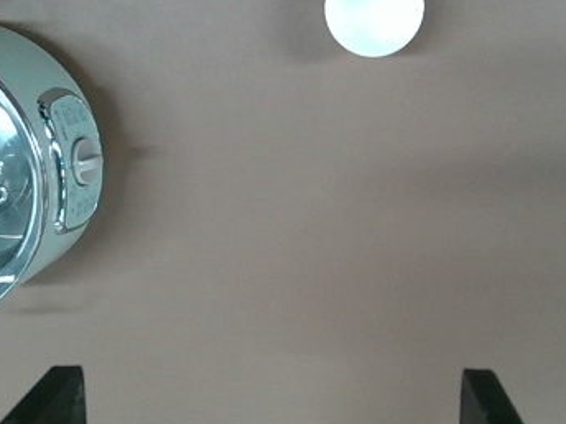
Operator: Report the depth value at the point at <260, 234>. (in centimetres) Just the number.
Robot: 63.6
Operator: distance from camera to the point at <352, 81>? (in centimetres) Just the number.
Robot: 58.6
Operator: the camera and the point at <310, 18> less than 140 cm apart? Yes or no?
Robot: Yes
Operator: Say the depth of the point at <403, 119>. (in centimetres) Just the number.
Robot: 59.2
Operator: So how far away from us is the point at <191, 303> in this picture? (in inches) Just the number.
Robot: 26.1
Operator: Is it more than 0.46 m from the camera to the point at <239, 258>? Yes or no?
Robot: Yes
